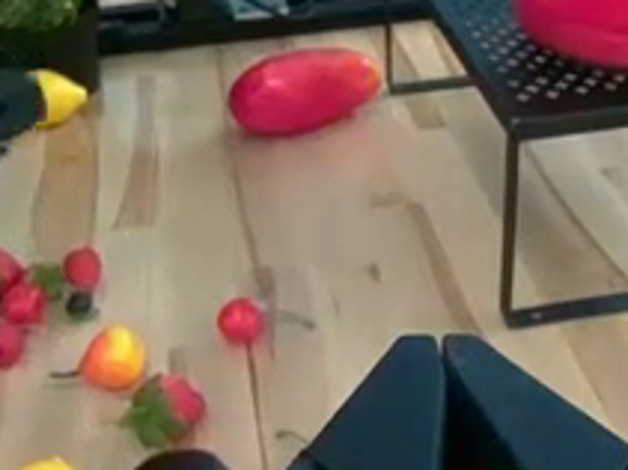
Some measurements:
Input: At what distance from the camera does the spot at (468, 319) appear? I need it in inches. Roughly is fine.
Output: approx. 22 in
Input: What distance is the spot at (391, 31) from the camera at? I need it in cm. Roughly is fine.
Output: approx. 86 cm
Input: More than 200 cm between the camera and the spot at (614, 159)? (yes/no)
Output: no
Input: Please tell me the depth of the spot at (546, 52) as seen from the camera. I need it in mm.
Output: approx. 519 mm
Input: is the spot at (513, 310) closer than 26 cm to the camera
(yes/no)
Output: no
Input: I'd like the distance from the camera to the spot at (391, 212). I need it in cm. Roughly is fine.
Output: approx. 65 cm
